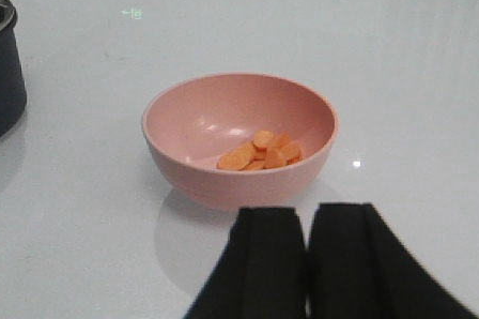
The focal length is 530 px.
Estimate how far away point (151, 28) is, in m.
0.64
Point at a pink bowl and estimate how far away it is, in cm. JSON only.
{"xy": [201, 118], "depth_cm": 41.1}
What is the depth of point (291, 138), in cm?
41.8
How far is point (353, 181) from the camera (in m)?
0.40
